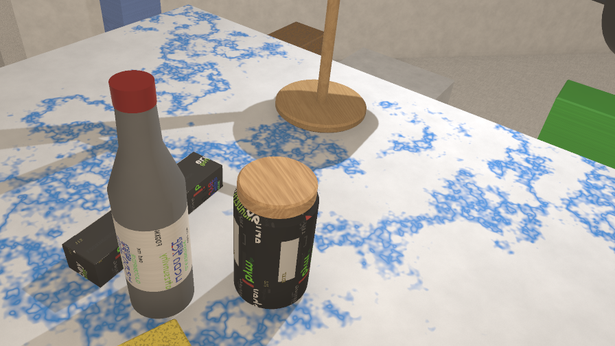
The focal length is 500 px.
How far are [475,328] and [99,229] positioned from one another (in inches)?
15.03

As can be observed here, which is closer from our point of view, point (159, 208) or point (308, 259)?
point (159, 208)

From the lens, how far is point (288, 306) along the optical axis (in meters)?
0.48

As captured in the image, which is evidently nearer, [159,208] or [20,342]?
[159,208]

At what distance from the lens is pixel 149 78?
0.34 m

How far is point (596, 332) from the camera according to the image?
49.2 centimetres

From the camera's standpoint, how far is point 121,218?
38.5 centimetres

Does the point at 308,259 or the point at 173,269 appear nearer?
the point at 173,269

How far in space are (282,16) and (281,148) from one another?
2252 millimetres

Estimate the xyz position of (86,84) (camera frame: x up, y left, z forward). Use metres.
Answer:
(0.137, 0.343, 0.770)

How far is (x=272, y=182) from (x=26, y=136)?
0.42m

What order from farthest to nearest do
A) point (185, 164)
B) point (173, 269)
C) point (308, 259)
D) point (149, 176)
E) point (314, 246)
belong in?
point (185, 164) > point (314, 246) > point (308, 259) > point (173, 269) > point (149, 176)

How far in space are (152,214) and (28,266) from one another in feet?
0.67

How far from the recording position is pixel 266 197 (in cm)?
40.1

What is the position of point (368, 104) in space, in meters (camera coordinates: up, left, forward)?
(0.110, -0.099, 0.800)

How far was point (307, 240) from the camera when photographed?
1.422 ft

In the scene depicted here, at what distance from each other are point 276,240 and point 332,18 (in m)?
0.38

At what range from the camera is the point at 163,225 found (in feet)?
1.28

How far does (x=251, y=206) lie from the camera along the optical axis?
402 millimetres

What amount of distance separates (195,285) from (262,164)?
15.1cm

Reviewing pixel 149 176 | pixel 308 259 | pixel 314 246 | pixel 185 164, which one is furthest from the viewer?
pixel 185 164

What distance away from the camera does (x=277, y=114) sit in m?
0.75

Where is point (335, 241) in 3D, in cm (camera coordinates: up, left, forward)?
(-7.7, -3.2, 55.7)
